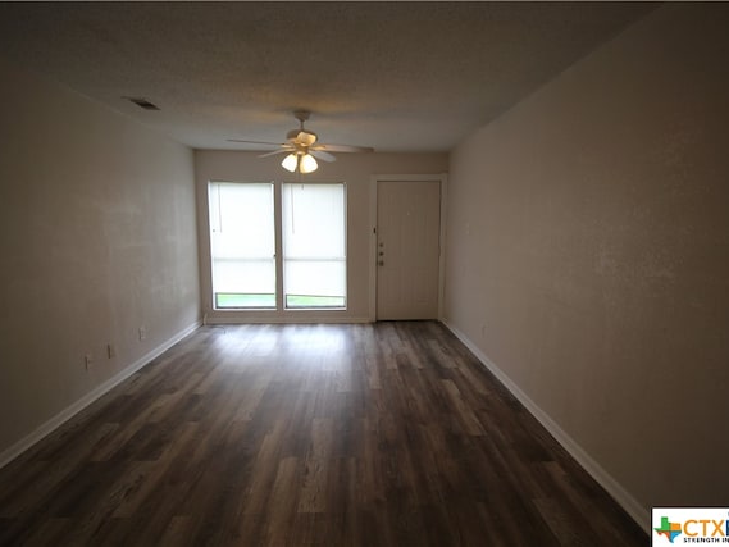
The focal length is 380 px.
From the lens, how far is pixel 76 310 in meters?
2.83

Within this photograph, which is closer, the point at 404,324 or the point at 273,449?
the point at 273,449

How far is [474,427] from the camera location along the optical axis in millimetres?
2710

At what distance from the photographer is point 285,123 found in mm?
3657

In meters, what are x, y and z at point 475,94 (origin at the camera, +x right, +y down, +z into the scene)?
(0.85, -1.38, 2.92)

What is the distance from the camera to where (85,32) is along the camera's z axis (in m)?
1.95

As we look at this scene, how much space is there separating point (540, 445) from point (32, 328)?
3411mm

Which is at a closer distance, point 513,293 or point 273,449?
point 273,449

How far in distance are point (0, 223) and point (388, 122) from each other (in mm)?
3058

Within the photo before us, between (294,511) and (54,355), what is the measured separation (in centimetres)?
206

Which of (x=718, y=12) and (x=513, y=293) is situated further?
(x=513, y=293)

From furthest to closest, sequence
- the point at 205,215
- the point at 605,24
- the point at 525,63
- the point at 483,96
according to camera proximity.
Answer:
the point at 205,215, the point at 483,96, the point at 525,63, the point at 605,24

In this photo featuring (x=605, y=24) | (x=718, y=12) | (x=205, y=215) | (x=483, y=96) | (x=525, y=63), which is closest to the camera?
(x=718, y=12)

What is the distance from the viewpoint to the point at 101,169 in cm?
314

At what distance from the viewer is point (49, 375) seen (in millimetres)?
2566

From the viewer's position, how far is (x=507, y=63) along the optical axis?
2.37 meters

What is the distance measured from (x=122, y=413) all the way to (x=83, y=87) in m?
2.44

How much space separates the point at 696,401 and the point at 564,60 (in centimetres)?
198

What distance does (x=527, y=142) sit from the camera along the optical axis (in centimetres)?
301

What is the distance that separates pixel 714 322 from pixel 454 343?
321cm

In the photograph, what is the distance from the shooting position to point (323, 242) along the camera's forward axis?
5476mm

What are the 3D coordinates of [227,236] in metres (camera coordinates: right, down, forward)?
(-1.96, -0.53, 5.34)

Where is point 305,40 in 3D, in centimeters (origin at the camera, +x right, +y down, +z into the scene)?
(-32, -127, 205)
